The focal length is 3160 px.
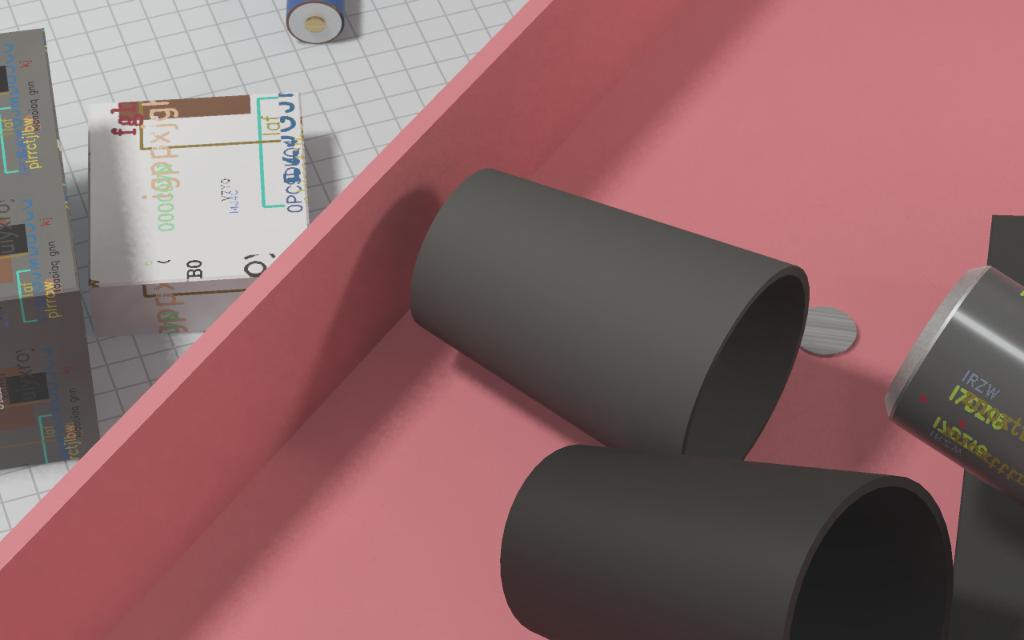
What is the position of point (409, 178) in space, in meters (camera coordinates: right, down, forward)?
(-0.033, -0.045, 1.004)

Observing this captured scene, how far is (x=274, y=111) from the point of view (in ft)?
3.536

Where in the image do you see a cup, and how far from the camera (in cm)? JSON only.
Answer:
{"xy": [612, 315], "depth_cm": 95.1}

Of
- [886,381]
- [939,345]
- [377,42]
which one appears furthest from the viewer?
[377,42]

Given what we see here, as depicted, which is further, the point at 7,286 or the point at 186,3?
the point at 186,3

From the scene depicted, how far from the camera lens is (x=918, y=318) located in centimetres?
104.4

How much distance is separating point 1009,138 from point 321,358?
266 mm

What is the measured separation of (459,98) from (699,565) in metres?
0.211

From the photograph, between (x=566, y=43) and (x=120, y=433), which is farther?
(x=566, y=43)

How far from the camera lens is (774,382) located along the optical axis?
100.5cm

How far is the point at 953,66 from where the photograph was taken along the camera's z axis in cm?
112.8

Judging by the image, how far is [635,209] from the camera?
3.538 feet

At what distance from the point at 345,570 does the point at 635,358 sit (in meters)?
0.113

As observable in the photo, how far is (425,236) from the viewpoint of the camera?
103.3 cm

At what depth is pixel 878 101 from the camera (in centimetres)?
111.6

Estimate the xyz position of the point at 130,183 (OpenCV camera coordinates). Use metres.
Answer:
(-0.127, -0.045, 1.054)

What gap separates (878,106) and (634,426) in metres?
0.214

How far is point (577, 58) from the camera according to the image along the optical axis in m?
1.080
